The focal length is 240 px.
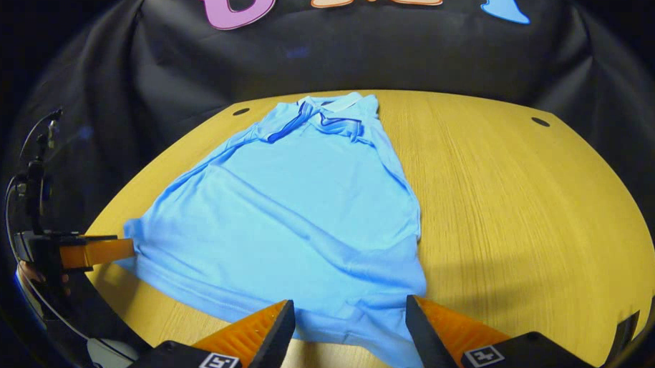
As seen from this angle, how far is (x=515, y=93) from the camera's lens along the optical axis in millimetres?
495

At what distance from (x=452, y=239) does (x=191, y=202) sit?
1.031 ft

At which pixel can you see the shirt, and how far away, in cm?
(296, 222), 21.9 cm

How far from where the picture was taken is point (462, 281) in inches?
5.56

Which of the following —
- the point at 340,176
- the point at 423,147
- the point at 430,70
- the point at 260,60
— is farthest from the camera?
the point at 260,60

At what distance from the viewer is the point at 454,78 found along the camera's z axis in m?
0.537

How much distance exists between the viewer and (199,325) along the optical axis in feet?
0.450

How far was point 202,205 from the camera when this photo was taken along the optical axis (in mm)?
267

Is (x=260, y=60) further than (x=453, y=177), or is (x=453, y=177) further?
(x=260, y=60)

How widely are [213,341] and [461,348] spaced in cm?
11.6

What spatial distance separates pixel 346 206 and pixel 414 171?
106 mm

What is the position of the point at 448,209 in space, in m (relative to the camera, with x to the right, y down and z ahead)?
(0.123, 0.027, 0.209)

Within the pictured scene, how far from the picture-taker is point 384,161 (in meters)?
0.290

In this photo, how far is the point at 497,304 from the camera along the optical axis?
11.5 centimetres

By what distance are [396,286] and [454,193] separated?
14.2 cm

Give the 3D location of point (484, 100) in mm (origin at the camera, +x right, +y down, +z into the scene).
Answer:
(441, -292, 511)

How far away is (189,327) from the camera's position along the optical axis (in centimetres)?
13.5

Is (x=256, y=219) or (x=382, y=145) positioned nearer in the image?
(x=256, y=219)
